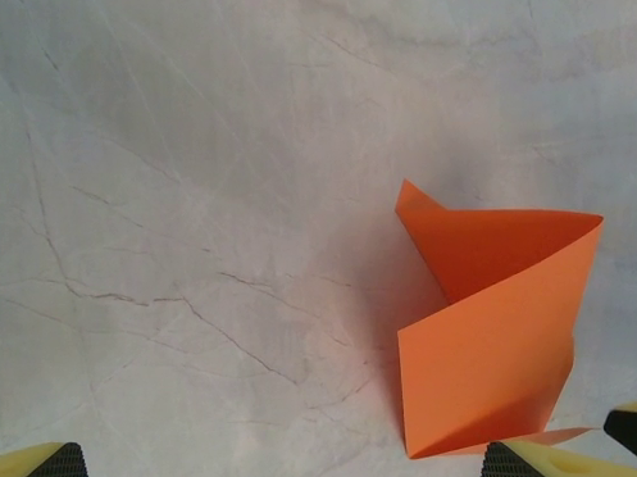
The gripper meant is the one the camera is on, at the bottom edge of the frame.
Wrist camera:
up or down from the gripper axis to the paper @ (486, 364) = Down.
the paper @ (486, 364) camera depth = 22.0 cm.
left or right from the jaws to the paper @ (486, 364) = Right.
